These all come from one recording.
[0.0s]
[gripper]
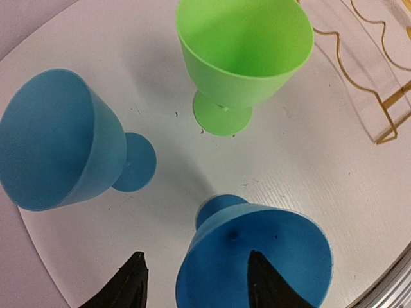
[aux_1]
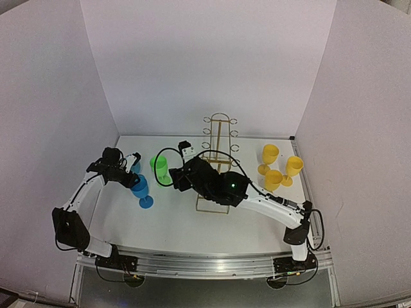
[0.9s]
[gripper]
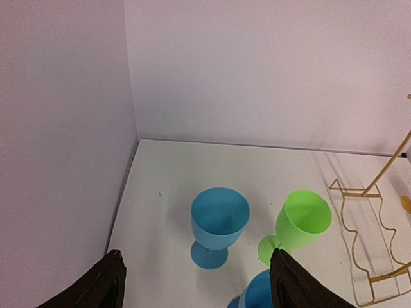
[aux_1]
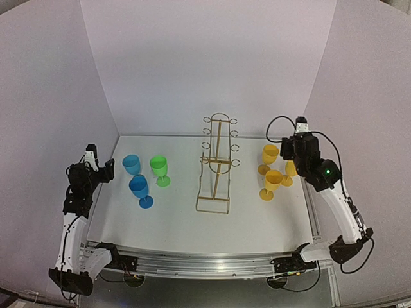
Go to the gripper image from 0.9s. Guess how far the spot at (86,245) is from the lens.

Somewhere near 310 mm.

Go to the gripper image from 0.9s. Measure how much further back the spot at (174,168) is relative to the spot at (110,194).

Around 141 mm deeper.

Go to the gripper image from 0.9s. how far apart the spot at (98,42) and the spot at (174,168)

Estimated: 360 mm.

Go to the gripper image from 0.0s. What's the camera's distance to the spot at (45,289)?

237 mm, roughly.

